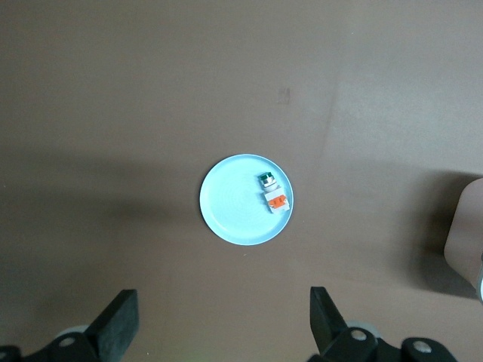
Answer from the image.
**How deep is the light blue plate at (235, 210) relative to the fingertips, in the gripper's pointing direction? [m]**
around 0.430 m

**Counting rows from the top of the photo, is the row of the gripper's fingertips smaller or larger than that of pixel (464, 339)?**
smaller

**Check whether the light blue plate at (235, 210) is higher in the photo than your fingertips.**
yes

